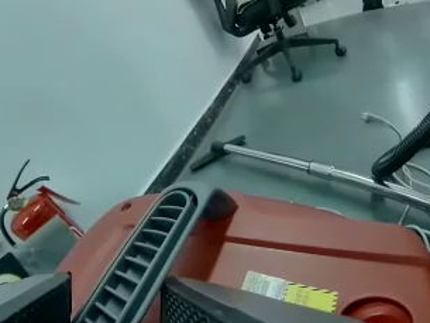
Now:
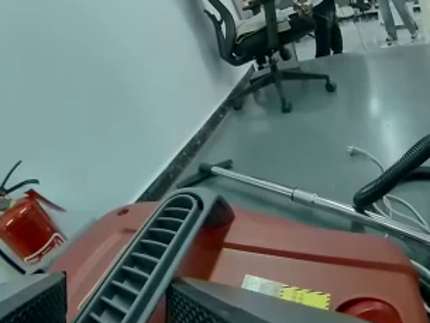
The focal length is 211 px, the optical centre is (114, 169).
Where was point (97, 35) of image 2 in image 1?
[92, 23]
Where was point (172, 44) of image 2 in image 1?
[171, 22]
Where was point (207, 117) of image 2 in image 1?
[216, 93]
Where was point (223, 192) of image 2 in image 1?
[235, 172]
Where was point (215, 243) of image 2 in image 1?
[216, 237]
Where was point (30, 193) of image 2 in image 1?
[42, 190]
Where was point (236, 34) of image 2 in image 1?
[236, 4]
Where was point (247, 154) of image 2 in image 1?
[260, 128]
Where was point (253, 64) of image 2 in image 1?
[258, 33]
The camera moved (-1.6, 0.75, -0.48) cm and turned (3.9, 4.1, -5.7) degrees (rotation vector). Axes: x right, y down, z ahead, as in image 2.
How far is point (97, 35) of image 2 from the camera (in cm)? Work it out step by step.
Same point in image 1: (92, 23)
Lens distortion: too large to triangulate
Estimated depth ≈ 72.1 cm
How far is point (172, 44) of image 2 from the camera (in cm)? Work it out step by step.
Same point in image 1: (171, 22)
Lens distortion: too large to triangulate
Estimated depth ≈ 99.1 cm
